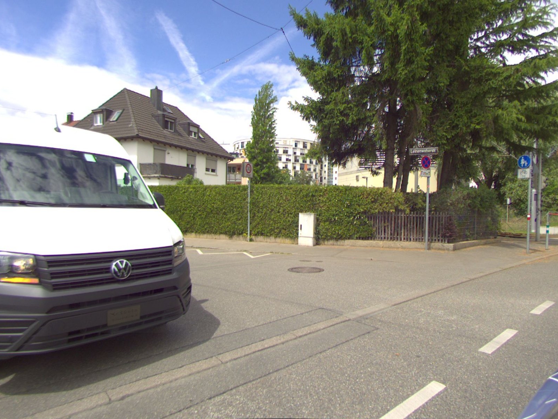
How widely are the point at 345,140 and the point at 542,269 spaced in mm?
7801

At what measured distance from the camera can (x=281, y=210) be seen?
44.8 feet

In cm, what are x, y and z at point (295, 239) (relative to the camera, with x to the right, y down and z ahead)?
(66, 113, 1352)

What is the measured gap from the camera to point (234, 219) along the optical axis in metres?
14.7

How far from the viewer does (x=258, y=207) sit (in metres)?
14.1

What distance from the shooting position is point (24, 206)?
3.18m

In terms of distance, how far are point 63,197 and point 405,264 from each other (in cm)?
745

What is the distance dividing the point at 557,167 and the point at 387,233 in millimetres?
35375

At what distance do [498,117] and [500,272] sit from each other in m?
7.88

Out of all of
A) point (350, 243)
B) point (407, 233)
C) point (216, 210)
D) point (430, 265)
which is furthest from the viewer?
point (216, 210)

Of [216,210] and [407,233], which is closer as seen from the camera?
[407,233]

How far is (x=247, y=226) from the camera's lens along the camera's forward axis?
14474 mm

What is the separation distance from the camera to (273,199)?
13.8 meters

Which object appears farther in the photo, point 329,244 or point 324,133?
point 324,133

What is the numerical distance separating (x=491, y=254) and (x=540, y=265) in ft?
5.10

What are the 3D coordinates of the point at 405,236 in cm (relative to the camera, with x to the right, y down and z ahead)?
(430, 87, 1177)

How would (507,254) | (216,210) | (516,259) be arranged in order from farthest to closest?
1. (216,210)
2. (507,254)
3. (516,259)

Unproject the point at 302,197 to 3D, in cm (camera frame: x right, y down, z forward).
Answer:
(92, -46, 1320)

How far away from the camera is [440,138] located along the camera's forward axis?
37.9 ft

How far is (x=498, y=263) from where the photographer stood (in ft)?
29.0

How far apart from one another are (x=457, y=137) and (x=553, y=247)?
5213mm

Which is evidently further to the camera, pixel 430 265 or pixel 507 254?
pixel 507 254

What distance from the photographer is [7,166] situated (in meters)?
4.51
